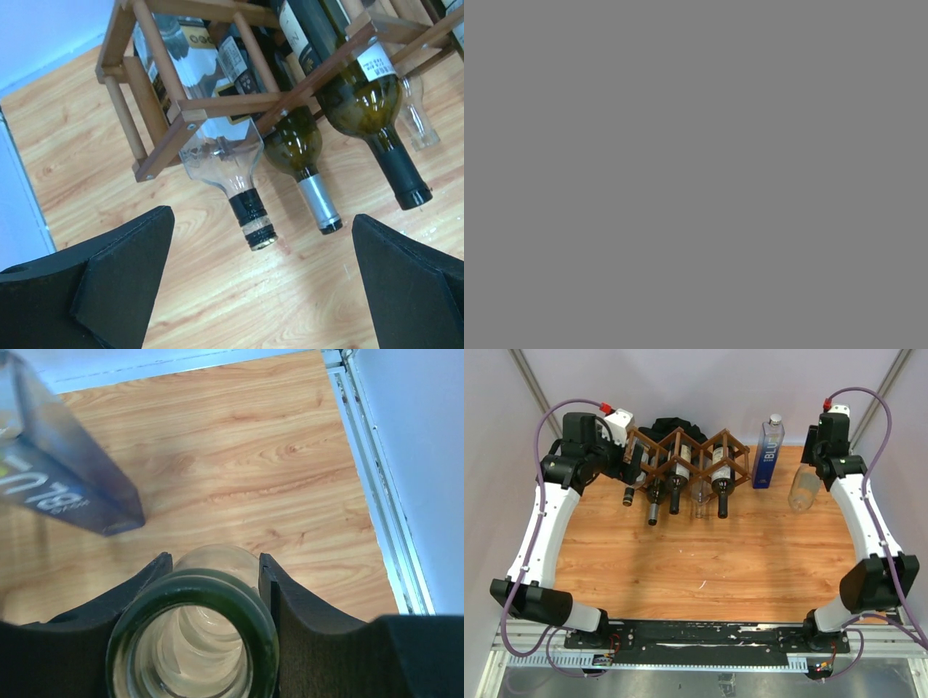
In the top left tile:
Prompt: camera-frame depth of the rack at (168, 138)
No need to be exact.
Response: 26 centimeters

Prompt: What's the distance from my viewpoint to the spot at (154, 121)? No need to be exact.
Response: 33 centimeters

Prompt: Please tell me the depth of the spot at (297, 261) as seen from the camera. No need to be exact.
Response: 44 centimeters

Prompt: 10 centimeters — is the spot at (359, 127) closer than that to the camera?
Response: no

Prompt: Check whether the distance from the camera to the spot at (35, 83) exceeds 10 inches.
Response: yes

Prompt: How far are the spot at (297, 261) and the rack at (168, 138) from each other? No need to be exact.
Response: 28 centimeters

